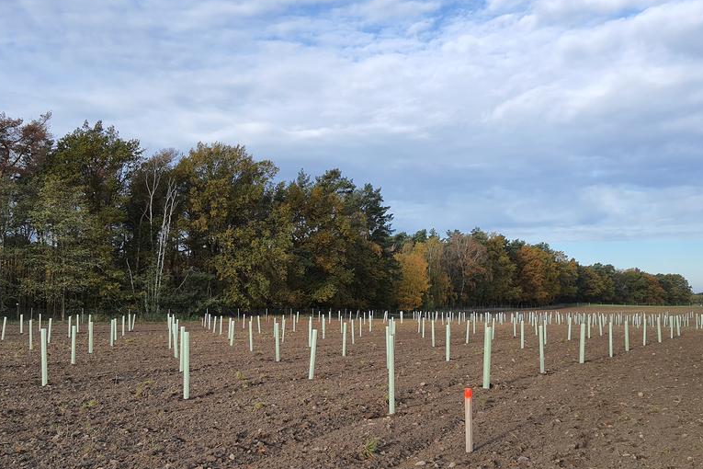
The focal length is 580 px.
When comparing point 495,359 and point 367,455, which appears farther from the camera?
point 495,359

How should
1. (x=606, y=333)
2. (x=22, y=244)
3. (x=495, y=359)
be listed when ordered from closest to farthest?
(x=495, y=359) < (x=606, y=333) < (x=22, y=244)

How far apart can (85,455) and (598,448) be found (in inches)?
227

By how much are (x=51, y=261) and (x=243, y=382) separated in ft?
98.2

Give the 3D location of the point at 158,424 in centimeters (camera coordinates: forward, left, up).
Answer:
(775, 256, -252)

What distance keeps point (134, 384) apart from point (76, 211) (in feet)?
94.5

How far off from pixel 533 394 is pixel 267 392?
15.2 ft

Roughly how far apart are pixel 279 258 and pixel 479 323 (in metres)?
15.9

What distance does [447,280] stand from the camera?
3084 inches

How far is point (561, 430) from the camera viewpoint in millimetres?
7597

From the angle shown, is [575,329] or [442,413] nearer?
[442,413]

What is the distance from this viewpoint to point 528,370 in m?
13.5

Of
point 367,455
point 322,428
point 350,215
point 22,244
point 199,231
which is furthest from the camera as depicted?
point 350,215

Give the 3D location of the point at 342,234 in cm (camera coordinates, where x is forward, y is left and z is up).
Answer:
(5413, 86, -5)

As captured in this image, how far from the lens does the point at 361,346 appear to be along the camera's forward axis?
1943 centimetres

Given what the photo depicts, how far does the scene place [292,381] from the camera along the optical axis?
36.9 feet

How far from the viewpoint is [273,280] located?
152 feet

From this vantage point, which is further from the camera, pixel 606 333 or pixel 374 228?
pixel 374 228

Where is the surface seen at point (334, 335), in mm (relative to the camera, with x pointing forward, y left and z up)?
(25576, 728, -4425)

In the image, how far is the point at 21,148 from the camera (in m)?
39.6

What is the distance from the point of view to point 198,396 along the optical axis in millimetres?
9685

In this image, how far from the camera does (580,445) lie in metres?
6.90

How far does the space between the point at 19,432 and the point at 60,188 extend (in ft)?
110
